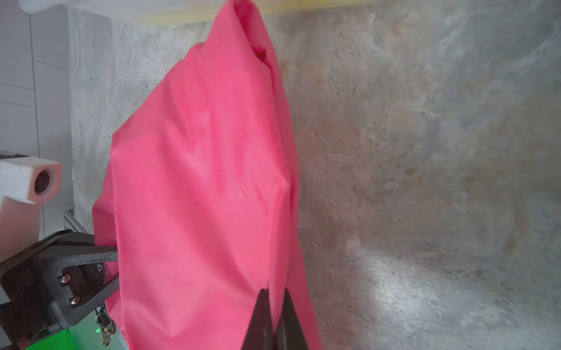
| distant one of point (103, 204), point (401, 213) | point (103, 204) |
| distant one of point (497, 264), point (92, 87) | point (92, 87) |
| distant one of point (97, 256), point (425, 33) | point (97, 256) |
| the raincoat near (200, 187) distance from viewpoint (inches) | 5.2 |
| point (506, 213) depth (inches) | 3.8 |
